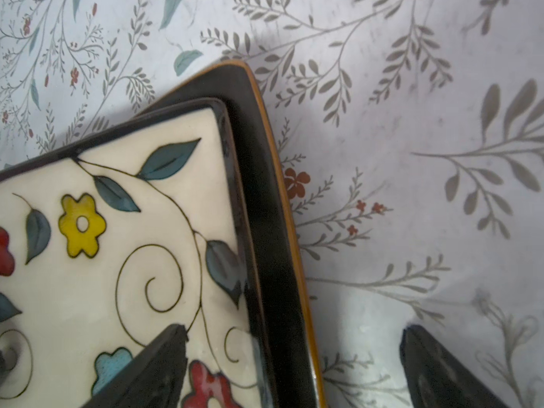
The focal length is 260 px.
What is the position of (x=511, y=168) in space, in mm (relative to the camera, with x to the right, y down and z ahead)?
(79, -11, 78)

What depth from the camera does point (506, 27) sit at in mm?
77

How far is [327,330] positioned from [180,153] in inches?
3.87

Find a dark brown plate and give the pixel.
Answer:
(273, 208)

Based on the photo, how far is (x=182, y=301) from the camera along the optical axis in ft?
0.405

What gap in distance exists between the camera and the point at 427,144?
9.0 cm

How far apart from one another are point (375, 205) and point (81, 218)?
150mm

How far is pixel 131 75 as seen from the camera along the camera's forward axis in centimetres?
18.1

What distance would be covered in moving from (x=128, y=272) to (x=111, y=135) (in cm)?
6.4

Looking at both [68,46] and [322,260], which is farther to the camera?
[68,46]

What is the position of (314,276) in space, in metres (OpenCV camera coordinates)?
(0.020, 0.030, 0.115)

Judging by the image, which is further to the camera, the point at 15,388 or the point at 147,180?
the point at 15,388

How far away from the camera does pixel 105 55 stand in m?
0.197

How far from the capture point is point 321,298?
4.49 inches

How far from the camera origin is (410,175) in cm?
9.3

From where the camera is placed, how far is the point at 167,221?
0.126 m

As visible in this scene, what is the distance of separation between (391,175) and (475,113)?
0.110ft

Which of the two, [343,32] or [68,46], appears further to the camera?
[68,46]
